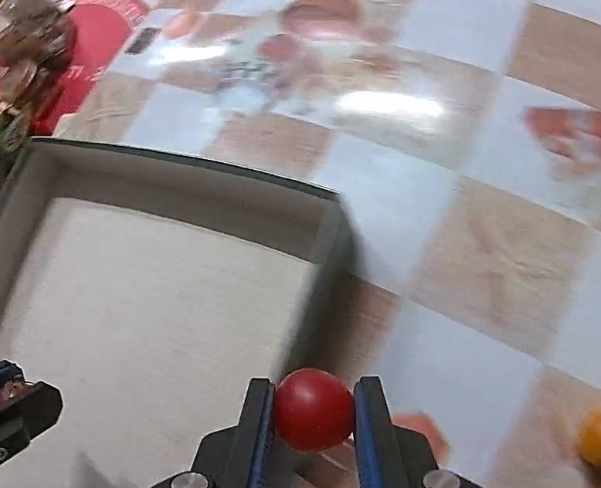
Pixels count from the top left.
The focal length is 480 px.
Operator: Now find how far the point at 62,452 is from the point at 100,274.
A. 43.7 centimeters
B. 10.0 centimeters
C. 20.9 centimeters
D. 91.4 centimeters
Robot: B
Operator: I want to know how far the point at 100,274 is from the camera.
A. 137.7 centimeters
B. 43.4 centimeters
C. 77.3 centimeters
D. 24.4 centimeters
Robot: D
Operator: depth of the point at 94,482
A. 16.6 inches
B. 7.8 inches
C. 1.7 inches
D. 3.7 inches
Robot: B
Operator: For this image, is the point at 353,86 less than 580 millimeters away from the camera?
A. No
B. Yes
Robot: B
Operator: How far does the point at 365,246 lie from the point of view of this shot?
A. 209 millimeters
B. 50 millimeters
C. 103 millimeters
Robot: A
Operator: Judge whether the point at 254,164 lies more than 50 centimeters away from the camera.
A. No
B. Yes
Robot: A
